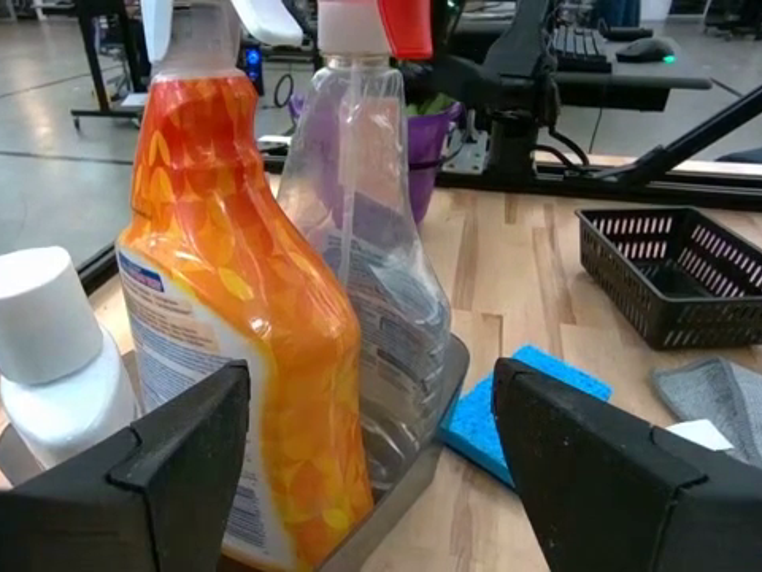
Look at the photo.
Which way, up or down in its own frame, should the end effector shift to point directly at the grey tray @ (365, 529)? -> down
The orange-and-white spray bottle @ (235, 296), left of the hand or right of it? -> left
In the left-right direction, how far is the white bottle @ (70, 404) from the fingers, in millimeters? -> 77mm left
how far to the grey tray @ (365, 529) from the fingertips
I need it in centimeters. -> 14.1cm
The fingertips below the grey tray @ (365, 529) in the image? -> no
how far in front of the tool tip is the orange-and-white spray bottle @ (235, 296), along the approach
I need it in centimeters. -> 7.5cm
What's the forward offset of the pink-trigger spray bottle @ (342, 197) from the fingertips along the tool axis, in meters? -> 0.121m
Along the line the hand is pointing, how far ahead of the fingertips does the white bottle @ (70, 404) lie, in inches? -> 0.8in
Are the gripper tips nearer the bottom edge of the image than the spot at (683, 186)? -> yes
